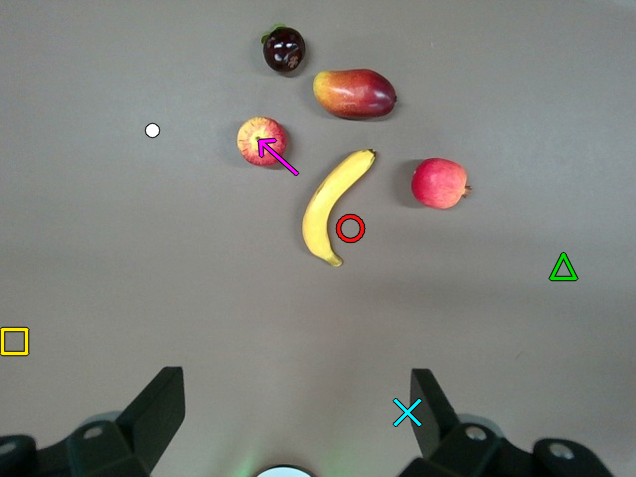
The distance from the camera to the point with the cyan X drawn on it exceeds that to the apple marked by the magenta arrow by 15 cm.
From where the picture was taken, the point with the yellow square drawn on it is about 68 cm away.
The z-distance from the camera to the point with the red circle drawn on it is 63 cm.
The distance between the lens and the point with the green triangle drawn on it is 64 cm.
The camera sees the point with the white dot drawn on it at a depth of 61 cm.
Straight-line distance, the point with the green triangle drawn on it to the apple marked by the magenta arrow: 53 cm.
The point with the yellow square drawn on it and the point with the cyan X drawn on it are 72 cm apart.
